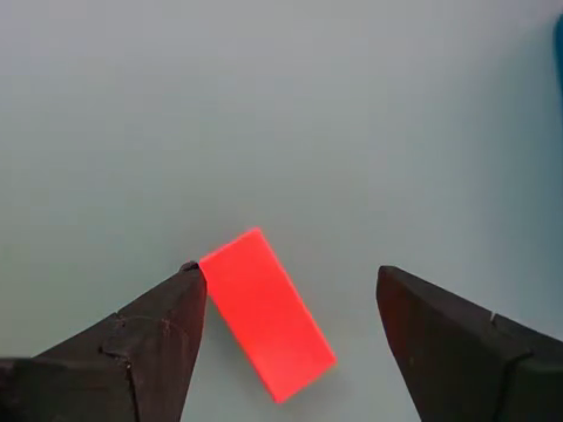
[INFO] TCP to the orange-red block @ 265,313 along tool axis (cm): 2
